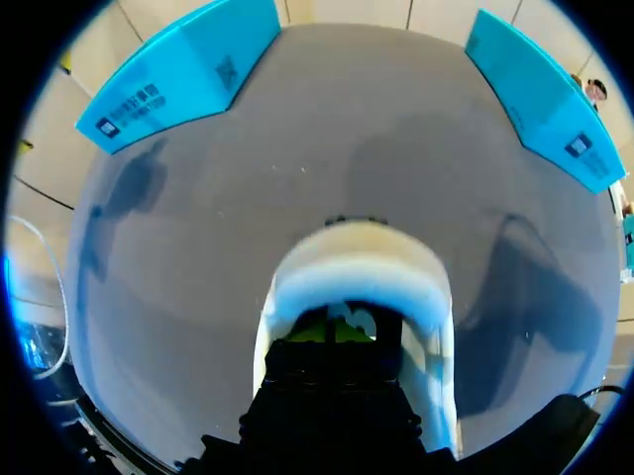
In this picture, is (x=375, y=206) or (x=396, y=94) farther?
(x=396, y=94)

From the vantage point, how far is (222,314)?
154 mm

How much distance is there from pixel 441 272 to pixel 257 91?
0.293m

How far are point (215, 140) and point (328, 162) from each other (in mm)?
140

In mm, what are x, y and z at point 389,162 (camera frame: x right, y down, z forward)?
(53, -73, 174)

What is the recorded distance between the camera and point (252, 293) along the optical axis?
0.157m

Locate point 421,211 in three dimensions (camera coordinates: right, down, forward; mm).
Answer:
(77, -27, 164)

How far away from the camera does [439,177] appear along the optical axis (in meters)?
0.170

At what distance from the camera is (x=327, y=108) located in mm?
192

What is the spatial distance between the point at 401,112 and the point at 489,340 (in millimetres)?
251

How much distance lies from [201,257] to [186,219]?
1.87 inches

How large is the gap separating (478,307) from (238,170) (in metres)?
0.258

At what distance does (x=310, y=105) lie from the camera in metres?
0.194

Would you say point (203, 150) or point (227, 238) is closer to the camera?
point (227, 238)

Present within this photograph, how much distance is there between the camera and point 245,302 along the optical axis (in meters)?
0.156

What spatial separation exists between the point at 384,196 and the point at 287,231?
8.5 cm

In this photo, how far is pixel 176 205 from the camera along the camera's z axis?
17.9 centimetres

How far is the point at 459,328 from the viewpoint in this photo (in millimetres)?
142

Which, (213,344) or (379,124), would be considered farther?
(379,124)

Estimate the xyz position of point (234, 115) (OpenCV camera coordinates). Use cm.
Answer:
(-11.8, -15.6, 19.9)

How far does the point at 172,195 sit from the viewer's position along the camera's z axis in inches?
7.16
